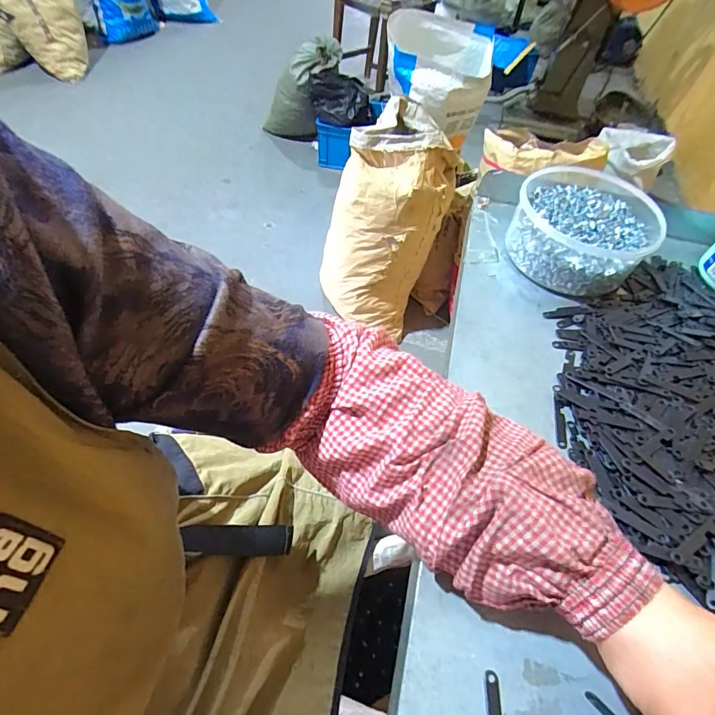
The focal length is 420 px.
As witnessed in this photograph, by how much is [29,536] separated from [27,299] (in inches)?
4.04

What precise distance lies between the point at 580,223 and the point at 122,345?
18.10 inches

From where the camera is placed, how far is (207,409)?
0.778 feet

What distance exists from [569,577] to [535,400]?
176 millimetres

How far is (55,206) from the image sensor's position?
0.168 meters

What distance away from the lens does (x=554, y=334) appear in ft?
1.387

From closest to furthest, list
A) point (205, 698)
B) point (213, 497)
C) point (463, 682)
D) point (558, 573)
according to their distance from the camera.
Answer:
point (558, 573)
point (463, 682)
point (205, 698)
point (213, 497)

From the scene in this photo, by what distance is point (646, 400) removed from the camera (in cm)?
36.0

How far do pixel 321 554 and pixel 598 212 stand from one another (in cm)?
52.9

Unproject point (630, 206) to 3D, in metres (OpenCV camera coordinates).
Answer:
(0.315, -0.175, 0.482)

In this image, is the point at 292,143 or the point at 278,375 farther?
the point at 292,143

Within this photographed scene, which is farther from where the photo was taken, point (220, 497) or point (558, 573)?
point (220, 497)

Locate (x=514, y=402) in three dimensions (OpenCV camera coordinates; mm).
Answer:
(141, 40, 373)

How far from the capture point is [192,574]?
1.234 feet

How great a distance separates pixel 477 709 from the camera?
0.243 metres

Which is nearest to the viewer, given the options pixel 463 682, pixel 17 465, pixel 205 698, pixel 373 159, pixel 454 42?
pixel 17 465

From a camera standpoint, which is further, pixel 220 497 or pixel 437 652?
pixel 220 497

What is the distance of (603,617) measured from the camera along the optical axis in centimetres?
21.5

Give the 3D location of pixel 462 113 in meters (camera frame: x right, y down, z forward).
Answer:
(0.352, -0.818, 1.398)

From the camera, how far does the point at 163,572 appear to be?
9.79 inches

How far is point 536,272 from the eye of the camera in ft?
1.488

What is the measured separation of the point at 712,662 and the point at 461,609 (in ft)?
0.419

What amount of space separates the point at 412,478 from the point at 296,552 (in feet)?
1.077
